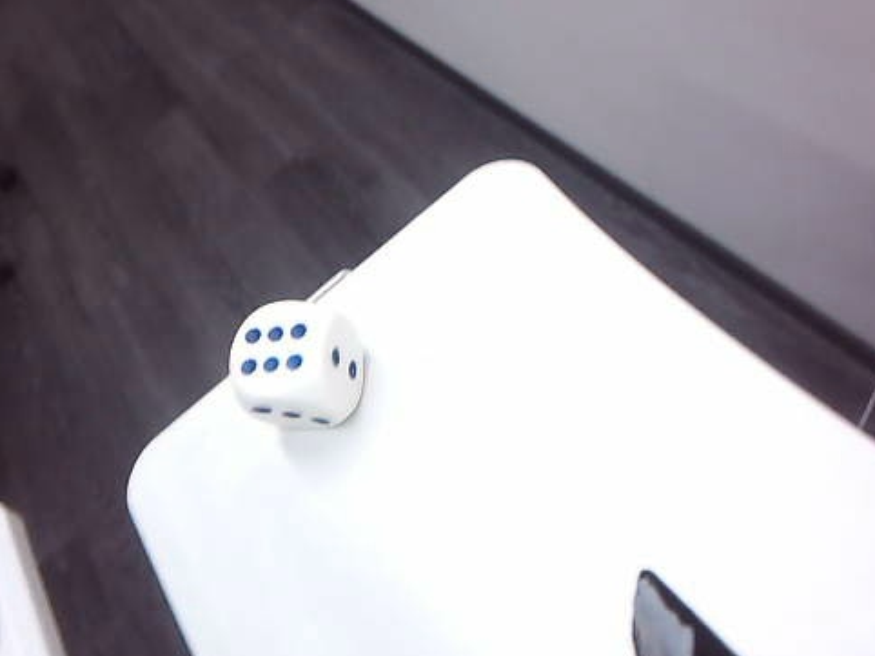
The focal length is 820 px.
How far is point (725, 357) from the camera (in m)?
0.587
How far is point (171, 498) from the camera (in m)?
0.696
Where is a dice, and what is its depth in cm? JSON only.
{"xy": [298, 367], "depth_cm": 62.1}
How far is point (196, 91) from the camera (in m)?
2.456
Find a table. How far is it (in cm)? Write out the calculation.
Location: (556, 460)
Endpoints: (167, 428), (855, 428)
Size in pixels = 855 - 167 = 688 px
Physical size: about 53.8 cm
Depth = focal length * physical size / size in pixels = 820 * 53.8 / 688 = 64.1 cm
